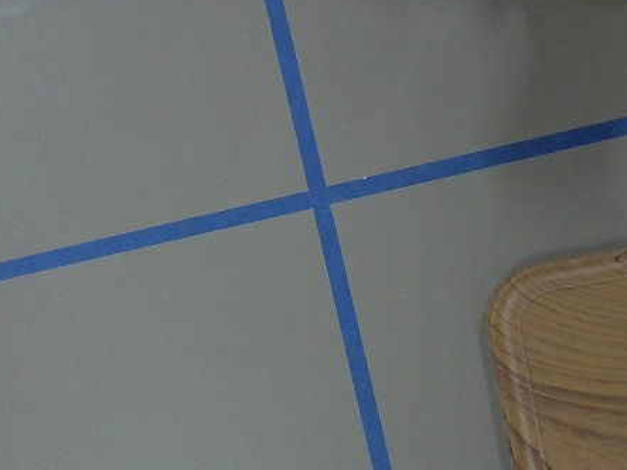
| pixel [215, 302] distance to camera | 366 millimetres |
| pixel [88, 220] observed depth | 369 millimetres |
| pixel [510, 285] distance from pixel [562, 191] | 61 millimetres |
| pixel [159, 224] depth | 367 millimetres |
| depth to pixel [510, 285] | 350 millimetres |
